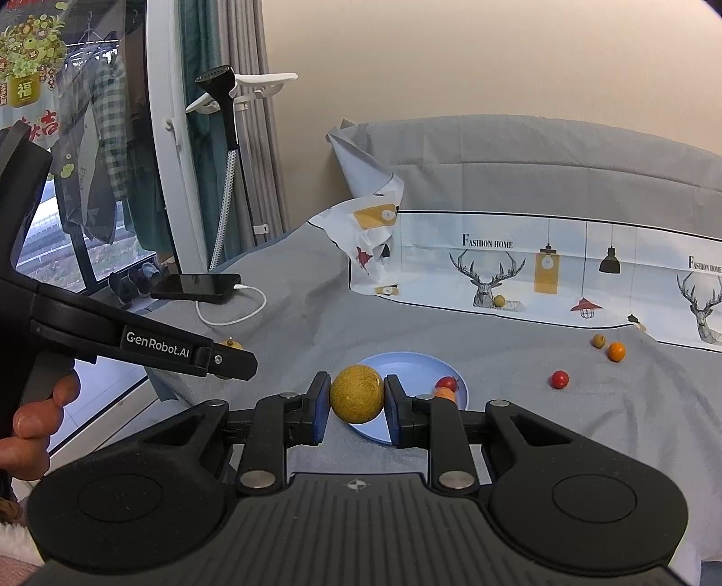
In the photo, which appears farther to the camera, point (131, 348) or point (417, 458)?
point (417, 458)

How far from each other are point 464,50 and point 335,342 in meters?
0.867

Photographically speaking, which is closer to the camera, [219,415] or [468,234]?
[219,415]

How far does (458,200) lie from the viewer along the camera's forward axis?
30.44 inches

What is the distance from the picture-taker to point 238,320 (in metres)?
0.444

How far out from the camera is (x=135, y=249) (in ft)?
7.509

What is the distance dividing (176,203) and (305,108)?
585mm

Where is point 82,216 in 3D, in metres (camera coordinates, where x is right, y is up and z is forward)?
(-1.251, 0.389, 1.112)

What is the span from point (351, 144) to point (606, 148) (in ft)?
2.179

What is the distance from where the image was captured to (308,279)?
639 millimetres

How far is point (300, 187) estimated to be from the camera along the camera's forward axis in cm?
119.6

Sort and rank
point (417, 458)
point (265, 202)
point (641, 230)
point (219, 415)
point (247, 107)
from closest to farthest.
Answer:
point (219, 415), point (417, 458), point (641, 230), point (247, 107), point (265, 202)

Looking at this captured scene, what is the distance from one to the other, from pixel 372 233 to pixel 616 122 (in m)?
0.752

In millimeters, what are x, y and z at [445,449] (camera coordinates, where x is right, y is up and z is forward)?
(20, -33, 69)

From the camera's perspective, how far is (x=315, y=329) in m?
0.651

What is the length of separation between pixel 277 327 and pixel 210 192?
72.5 centimetres

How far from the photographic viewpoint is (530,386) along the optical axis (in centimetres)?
48.7

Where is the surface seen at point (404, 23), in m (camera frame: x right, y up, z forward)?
(0.138, 0.845, 0.757)

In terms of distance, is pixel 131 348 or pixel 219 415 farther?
pixel 131 348

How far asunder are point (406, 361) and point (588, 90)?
33.53 inches

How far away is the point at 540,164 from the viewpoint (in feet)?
2.152

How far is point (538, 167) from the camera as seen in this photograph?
661 mm

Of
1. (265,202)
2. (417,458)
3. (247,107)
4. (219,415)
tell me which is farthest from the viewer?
(265,202)
